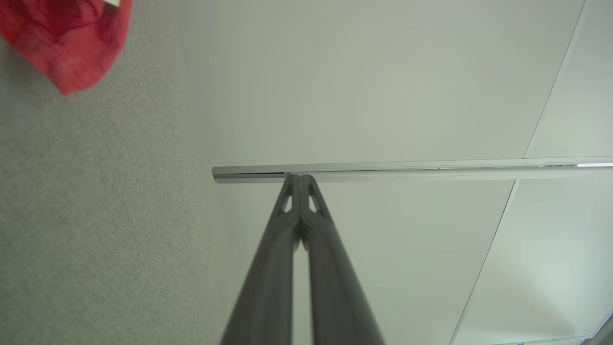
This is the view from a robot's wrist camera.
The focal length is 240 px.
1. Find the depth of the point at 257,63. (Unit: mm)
About 606 mm from the camera.
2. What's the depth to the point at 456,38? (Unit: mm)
Roughly 568 mm from the viewpoint.
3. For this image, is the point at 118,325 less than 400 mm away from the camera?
yes
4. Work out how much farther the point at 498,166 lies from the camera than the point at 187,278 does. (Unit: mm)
I'd say 433 mm.
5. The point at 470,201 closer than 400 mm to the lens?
no
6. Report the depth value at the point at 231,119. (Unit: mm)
I'd estimate 673 mm.
